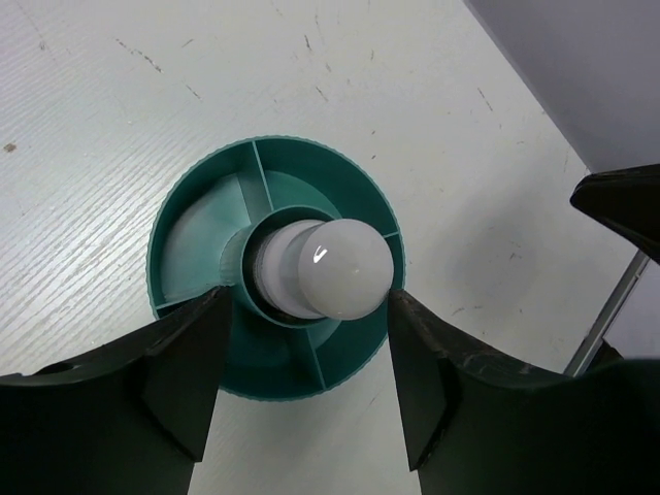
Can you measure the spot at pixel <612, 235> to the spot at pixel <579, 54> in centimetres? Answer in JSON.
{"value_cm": 19.9}
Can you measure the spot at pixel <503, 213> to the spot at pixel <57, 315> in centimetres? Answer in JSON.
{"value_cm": 38.9}
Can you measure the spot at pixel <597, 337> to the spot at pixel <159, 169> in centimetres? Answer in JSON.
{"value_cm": 46.6}
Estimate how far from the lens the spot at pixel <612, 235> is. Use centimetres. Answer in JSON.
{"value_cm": 45.1}
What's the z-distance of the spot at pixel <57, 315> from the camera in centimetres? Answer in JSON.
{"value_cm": 26.8}
